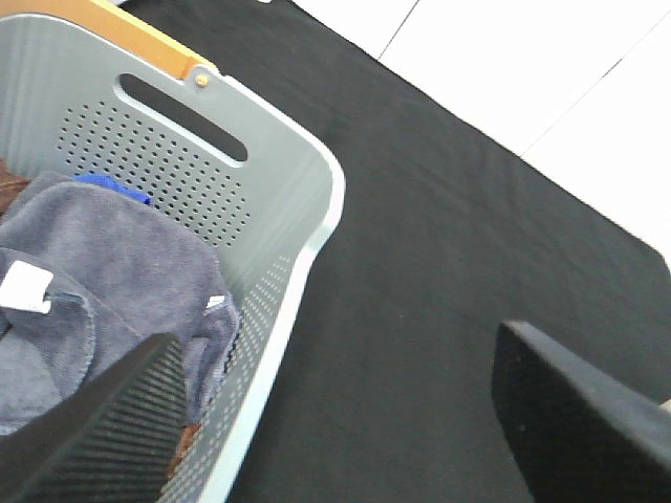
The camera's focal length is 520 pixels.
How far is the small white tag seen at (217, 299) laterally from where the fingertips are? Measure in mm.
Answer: About 90 mm to the left, I think.
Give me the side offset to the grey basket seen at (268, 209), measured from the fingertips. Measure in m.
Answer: Maybe 0.050 m to the left.
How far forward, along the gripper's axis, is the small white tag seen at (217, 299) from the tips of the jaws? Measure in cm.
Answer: 27.0 cm in the pointing direction.
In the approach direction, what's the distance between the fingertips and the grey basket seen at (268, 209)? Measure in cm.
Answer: 31.4 cm in the pointing direction.
